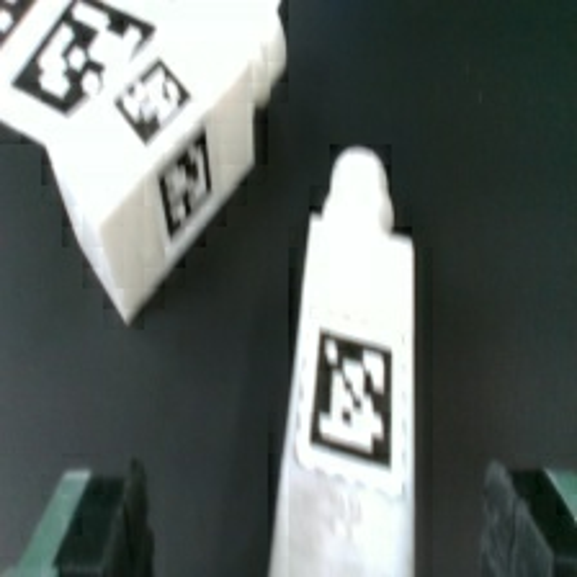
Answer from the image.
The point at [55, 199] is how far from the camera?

I'd say 15.9 cm.

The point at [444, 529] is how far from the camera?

I'd say 12.3 cm.

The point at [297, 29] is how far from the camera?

I'd say 20.3 cm.

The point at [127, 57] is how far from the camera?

I'd say 18.9 cm.

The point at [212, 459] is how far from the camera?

I'd say 12.7 cm.

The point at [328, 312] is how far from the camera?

I'd say 11.1 cm.

